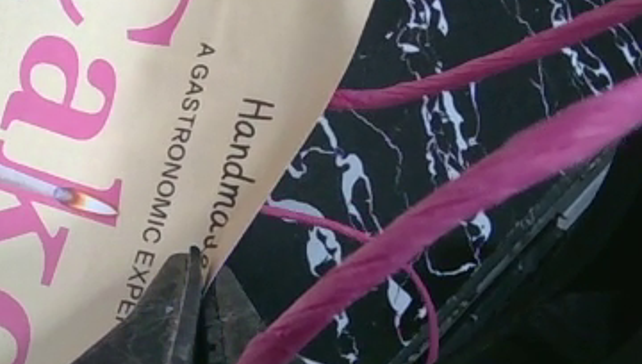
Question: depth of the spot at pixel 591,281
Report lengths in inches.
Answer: Roughly 8.9 inches.

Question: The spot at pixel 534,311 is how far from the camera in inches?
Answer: Roughly 9.2 inches.

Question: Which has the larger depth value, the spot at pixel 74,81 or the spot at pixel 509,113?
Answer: The spot at pixel 509,113.

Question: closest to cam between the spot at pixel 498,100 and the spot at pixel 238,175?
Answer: The spot at pixel 238,175.

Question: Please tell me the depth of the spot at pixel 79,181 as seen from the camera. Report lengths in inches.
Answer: Roughly 5.8 inches.

